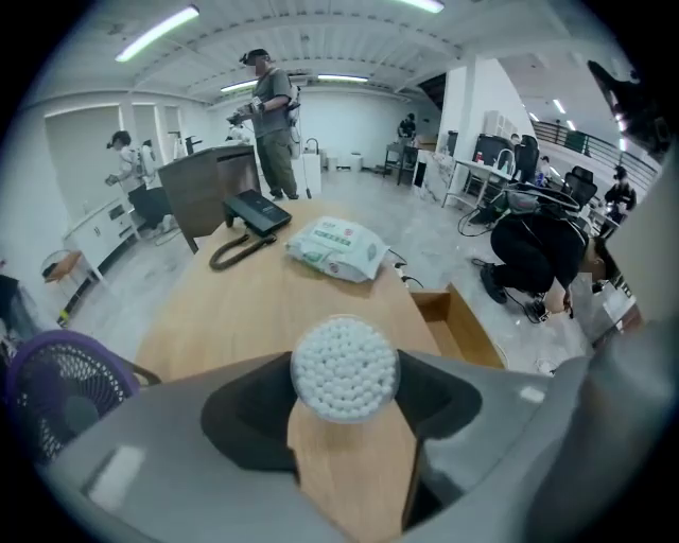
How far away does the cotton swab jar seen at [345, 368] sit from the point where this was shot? 7.4cm
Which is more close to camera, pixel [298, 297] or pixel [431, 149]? pixel [298, 297]
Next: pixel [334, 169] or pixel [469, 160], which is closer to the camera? pixel [469, 160]
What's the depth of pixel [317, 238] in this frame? 30.3cm
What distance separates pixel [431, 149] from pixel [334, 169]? 281.1cm
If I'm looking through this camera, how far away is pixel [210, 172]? 67.8cm
